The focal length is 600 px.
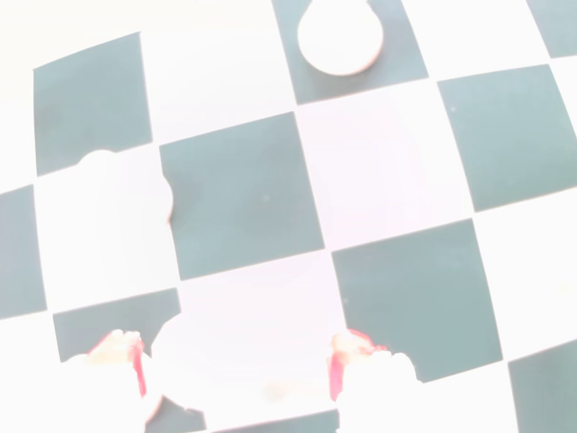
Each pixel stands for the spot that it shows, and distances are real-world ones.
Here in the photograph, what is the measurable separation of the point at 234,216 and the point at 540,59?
9.8 cm

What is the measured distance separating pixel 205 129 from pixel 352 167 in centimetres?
4.0

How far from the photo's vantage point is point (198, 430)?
13.6cm

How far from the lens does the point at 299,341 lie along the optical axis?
5.46 inches

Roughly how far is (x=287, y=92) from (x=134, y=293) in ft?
0.215

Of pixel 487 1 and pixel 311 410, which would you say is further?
pixel 487 1

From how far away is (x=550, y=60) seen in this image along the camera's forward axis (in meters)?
0.150

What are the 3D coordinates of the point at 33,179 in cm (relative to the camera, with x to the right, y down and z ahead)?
(-7.3, -1.1, 15.5)

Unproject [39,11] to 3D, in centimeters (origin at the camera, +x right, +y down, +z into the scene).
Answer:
(-8.2, -6.9, 17.0)

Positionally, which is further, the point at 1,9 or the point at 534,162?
the point at 1,9

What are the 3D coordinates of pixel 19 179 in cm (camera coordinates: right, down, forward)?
(-7.8, -1.1, 15.6)

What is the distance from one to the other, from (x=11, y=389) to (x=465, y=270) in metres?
0.125

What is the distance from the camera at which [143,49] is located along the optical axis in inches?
6.35

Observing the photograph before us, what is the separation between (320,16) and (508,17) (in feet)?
0.188

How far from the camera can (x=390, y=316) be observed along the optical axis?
0.454 ft

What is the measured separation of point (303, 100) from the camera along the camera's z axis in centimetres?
15.3

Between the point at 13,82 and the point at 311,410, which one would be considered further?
the point at 13,82

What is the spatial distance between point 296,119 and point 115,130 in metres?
0.050

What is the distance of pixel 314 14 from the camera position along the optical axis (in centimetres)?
14.9

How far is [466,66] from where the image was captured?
152 mm

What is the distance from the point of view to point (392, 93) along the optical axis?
0.496ft
